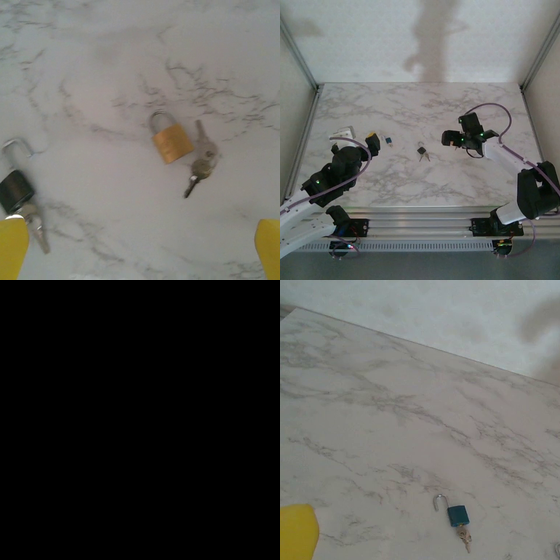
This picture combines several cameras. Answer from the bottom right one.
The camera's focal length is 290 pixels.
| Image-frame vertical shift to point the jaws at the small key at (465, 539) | Down |
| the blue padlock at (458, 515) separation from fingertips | 29 centimeters |
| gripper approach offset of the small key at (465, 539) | 18 centimeters |
